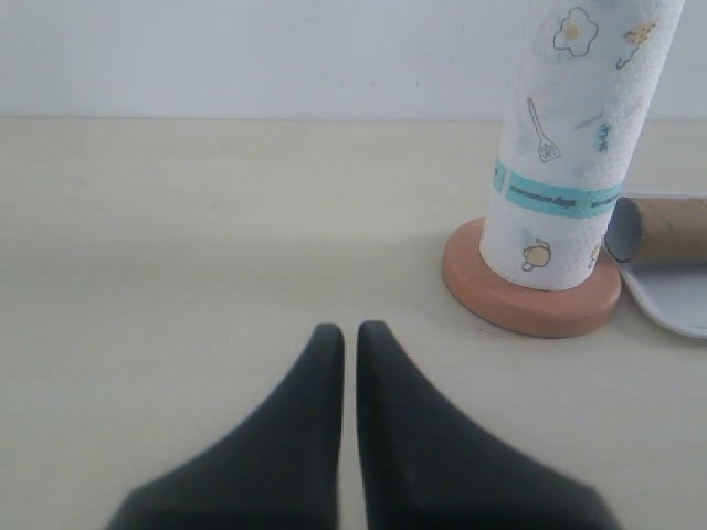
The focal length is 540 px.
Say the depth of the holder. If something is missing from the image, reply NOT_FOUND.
37.8 cm

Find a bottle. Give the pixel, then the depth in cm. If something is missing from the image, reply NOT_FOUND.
NOT_FOUND

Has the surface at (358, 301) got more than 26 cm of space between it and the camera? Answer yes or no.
yes

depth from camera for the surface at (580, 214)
34.2 cm

